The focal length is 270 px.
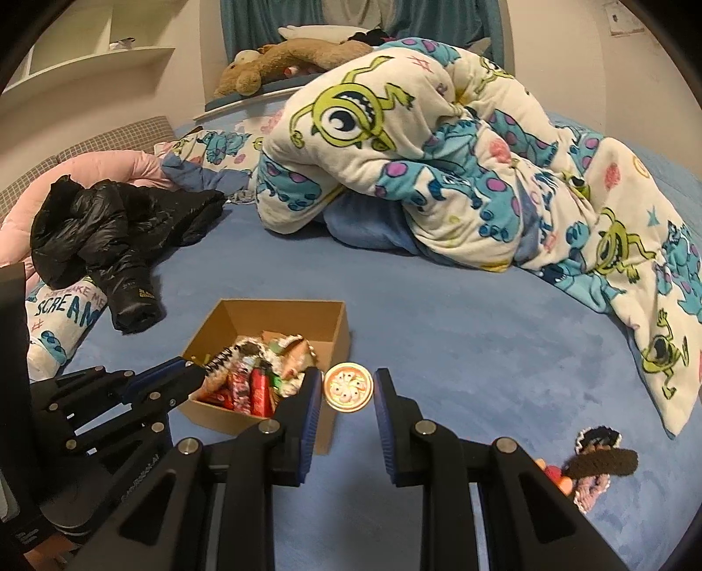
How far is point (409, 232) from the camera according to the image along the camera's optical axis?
549 mm

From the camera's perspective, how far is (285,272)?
580 millimetres

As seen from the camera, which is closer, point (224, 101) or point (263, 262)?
point (263, 262)

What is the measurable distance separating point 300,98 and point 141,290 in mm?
509

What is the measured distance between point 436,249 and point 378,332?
22.5cm

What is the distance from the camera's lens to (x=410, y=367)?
1.151 ft

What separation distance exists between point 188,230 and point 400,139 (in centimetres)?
70.9

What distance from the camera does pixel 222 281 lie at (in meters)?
0.58

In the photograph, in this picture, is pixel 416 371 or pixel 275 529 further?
pixel 416 371

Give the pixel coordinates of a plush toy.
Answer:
(285, 57)

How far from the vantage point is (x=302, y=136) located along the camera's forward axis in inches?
16.32

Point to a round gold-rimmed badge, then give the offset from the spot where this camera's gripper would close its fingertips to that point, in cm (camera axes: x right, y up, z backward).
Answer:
(349, 388), offset (0.1, -0.3, 0.6)

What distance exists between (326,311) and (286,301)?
0.185 feet

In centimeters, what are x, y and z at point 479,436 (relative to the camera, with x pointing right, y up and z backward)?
(15.4, -15.3, -25.6)

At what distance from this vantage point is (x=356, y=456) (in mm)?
263

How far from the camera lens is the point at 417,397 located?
0.31m

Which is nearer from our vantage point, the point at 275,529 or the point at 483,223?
the point at 275,529

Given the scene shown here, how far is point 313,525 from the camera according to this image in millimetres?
201

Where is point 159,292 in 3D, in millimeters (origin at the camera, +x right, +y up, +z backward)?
(-476, 28, -569)
